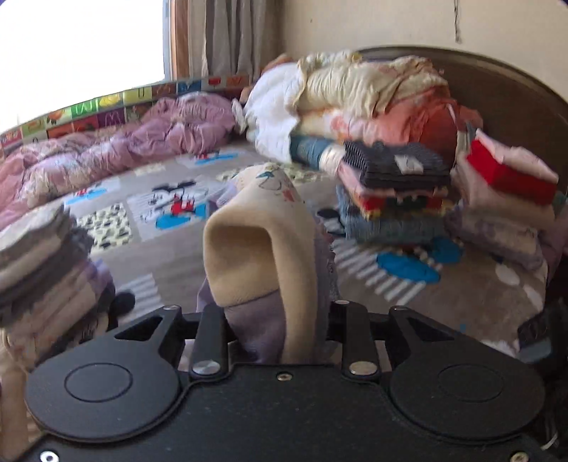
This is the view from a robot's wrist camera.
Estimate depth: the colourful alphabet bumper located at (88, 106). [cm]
107cm.
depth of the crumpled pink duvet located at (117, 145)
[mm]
1053mm.
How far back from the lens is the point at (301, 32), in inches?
58in.
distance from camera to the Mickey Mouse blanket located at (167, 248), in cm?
52cm.
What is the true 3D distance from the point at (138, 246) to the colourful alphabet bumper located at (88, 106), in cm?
121cm.
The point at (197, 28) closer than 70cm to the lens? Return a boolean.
False
